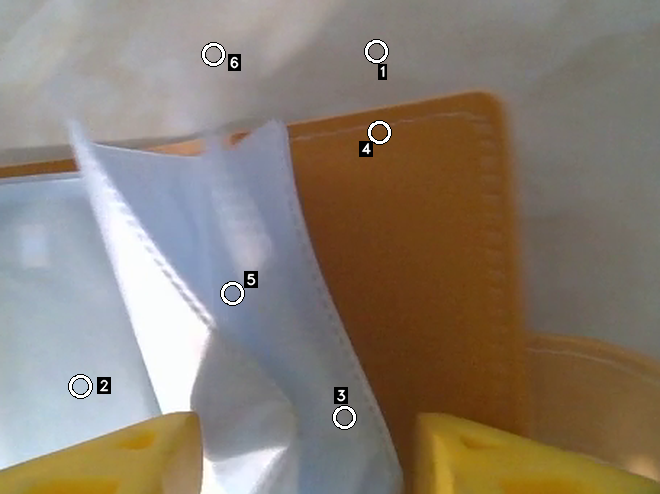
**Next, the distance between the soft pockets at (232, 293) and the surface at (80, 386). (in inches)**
Approximately 2.2 in

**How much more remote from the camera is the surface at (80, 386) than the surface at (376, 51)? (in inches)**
Approximately 0.8 in

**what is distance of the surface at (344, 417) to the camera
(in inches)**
Approximately 4.3 in

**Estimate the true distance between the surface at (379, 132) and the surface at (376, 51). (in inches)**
Approximately 0.8 in

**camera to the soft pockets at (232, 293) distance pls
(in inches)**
Approximately 4.5 in

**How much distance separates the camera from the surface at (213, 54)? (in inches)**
Approximately 5.1 in

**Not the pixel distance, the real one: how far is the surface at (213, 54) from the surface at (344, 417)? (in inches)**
Approximately 3.3 in

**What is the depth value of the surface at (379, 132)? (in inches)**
Approximately 4.3 in

